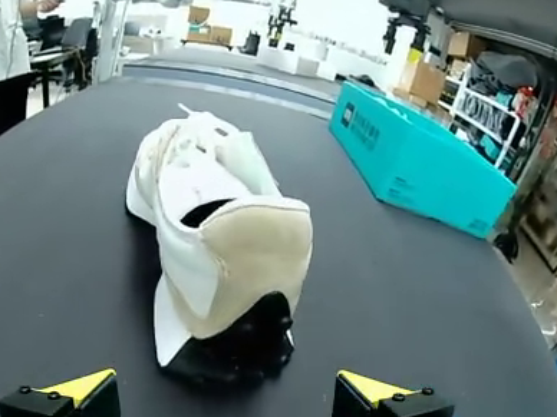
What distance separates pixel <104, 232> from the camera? ~24.3 cm
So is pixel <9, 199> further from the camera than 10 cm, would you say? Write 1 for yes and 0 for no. 1
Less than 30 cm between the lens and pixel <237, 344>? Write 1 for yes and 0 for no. 1
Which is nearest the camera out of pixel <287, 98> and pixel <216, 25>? pixel <287, 98>
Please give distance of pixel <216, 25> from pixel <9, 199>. ~436.0 cm
